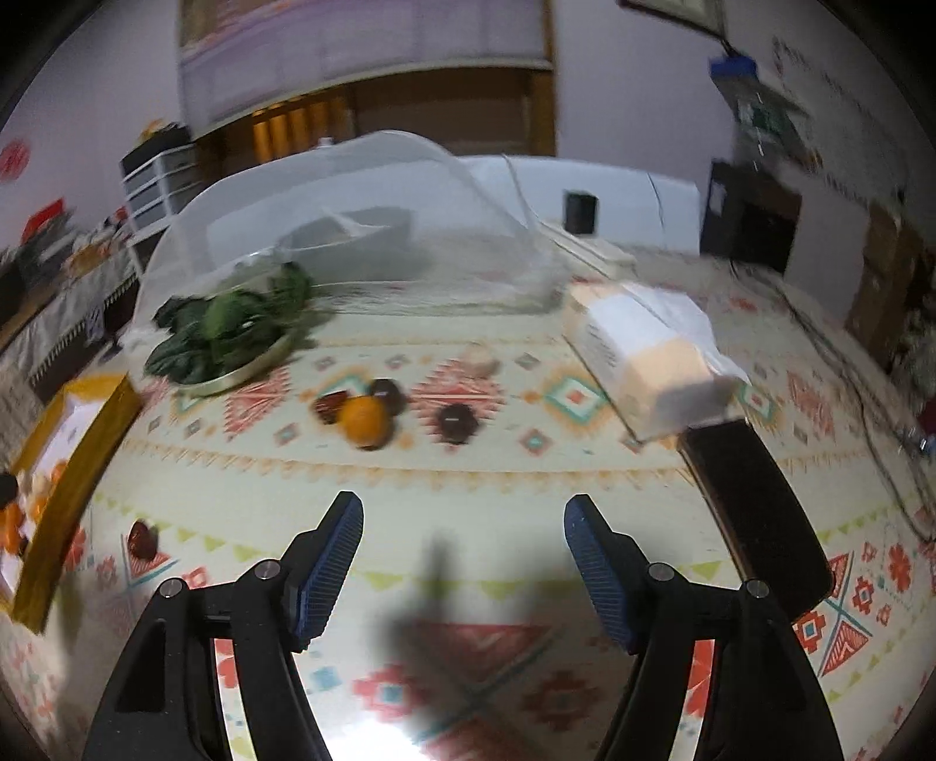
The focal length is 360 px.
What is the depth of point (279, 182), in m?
0.403
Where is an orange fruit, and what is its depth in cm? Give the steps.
Location: (362, 415)
Opposite edges: (339, 422), (391, 422)
Apparent size = 391 − 339 = 52 px
Real size ≈ 3.5 cm
Depth = focal length × real size ÷ apparent size = 360 × 3.5 ÷ 52 = 24.2 cm
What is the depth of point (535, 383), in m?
0.282
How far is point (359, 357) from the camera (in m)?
0.323
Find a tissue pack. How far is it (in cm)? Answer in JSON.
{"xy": [644, 342], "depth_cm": 21.7}
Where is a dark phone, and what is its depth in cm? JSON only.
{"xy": [726, 471], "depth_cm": 19.0}
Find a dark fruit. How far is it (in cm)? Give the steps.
Location: (456, 421)
Opposite edges: (448, 405), (466, 441)
Apparent size = √((466 − 448)² + (441 − 405)²) = 40 px
Real size ≈ 2.7 cm
Depth = focal length × real size ÷ apparent size = 360 × 2.7 ÷ 40 = 24.3 cm
